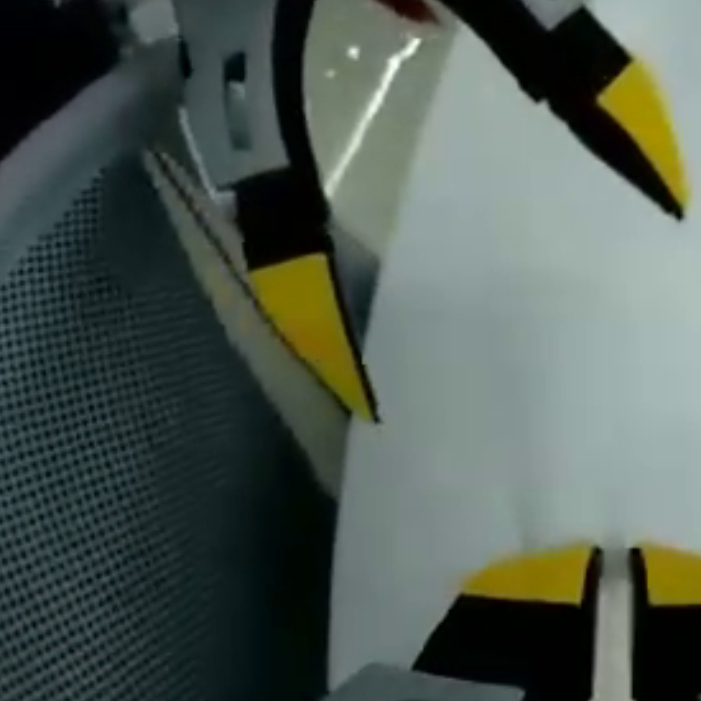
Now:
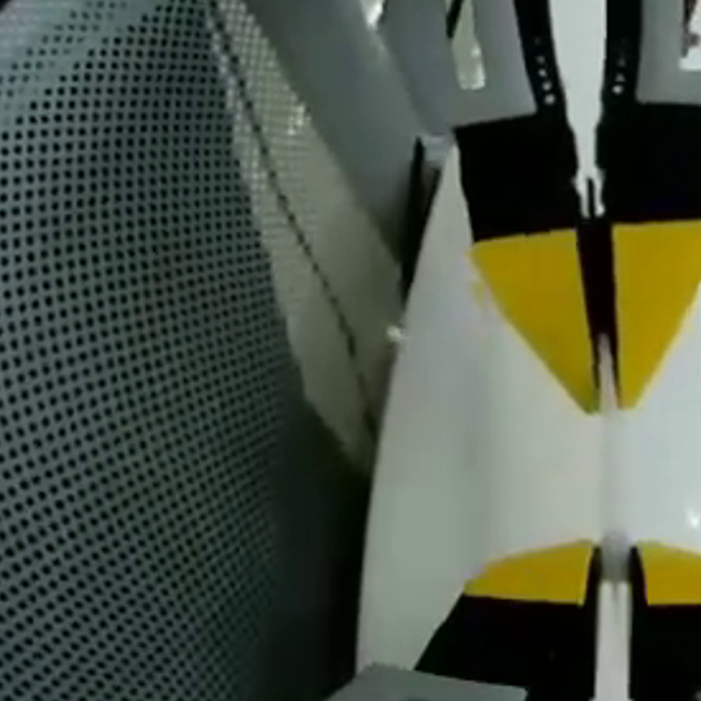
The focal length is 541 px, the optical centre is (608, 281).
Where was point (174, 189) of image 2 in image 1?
[135, 312]
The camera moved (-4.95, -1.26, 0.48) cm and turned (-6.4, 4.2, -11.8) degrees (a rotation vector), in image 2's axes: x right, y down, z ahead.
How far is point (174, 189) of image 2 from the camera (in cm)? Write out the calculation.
Match in image 1: (135, 312)
Lens distortion: too large to triangulate
Estimated depth: about 11.8 cm
